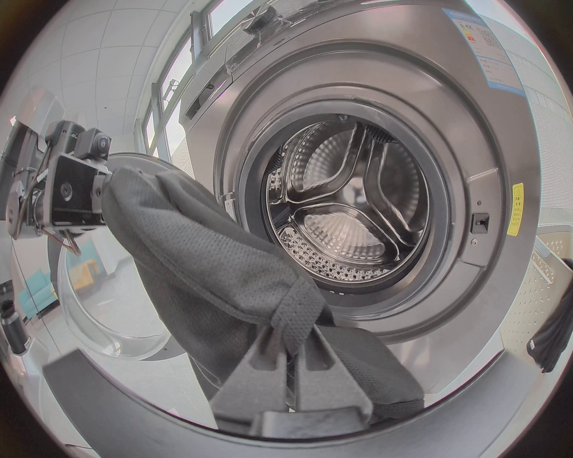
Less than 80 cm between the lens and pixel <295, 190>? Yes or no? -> Yes
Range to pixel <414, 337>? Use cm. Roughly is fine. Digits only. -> 17
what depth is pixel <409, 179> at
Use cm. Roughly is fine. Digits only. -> 35
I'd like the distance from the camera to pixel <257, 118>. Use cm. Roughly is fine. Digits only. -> 20
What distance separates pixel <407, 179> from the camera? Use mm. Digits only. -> 349
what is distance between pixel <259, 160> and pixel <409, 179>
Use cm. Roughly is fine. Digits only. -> 39
